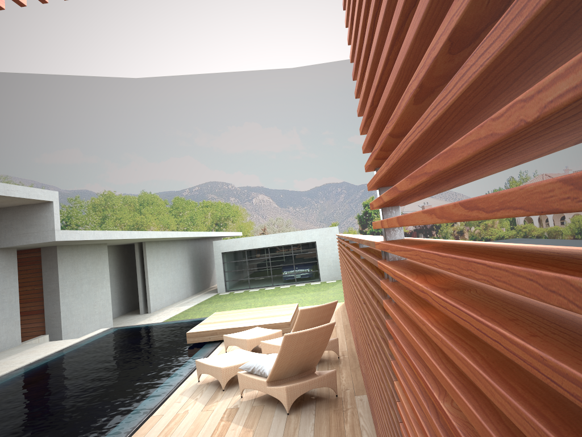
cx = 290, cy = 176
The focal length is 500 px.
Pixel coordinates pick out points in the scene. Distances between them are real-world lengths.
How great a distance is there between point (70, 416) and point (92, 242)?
1003cm

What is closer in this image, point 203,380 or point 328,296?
point 203,380

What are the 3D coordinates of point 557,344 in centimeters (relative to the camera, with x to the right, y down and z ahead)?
(29, 18, 54)

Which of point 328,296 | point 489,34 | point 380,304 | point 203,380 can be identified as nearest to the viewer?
point 489,34

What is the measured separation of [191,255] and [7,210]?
16884 mm

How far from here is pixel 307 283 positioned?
26.5 metres

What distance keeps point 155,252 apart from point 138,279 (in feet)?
5.27

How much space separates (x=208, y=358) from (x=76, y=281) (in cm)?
987

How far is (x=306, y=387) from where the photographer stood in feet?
17.5

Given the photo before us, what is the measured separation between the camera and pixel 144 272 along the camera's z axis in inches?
854

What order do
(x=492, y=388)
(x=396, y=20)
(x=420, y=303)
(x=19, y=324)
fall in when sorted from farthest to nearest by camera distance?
(x=19, y=324) > (x=420, y=303) > (x=396, y=20) > (x=492, y=388)

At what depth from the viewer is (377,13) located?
1418 mm

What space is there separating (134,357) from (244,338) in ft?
7.80

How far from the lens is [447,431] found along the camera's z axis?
1.18 meters

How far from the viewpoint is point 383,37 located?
1371 millimetres

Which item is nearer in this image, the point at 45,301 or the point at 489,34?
the point at 489,34

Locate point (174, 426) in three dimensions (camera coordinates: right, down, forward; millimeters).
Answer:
(-1212, 2605, 5236)

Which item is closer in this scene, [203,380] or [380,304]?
[380,304]

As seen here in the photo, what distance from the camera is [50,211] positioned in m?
11.6

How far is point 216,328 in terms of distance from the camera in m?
9.64

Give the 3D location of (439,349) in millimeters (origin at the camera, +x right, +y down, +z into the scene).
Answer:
(370, 431, 1249)

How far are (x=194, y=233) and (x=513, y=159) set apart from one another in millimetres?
23585

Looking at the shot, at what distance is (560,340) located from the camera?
0.55m
